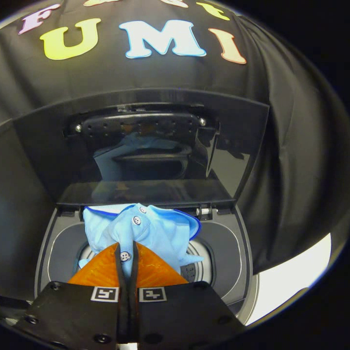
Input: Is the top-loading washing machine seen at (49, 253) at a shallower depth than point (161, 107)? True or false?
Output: false
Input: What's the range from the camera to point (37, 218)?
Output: 21.1 cm
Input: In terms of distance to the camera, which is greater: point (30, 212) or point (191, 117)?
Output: point (30, 212)
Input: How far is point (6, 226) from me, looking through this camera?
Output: 12.9 cm
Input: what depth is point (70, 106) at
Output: 13.6 cm
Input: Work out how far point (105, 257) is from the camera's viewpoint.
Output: 9.4 cm
